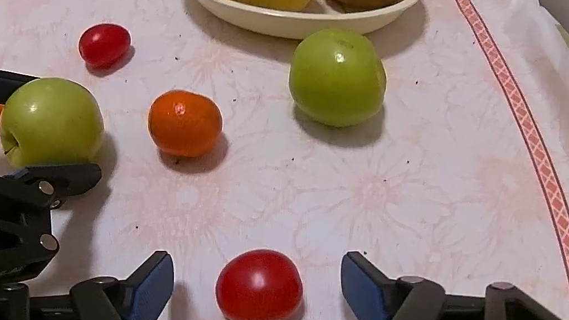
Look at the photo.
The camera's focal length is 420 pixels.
Q: Would the apple at column 336, row 78 make it through a 3.2 cm-wide passage?
a: No
b: Yes
A: a: No
Q: Tell me the distance between the bowl at column 268, row 23 and the apple at column 336, row 78.
a: 7.5 cm
b: 4.9 cm
A: a: 7.5 cm
Q: Identify whichever of the tomato at column 258, row 290 and the apple at column 336, row 78 lies farther from the camera.
a: the tomato
b: the apple
A: b: the apple
Q: i need the depth for the bowl at column 268, row 23
a: 12.0 cm
b: 25.0 cm
c: 51.8 cm
d: 5.8 cm
A: b: 25.0 cm
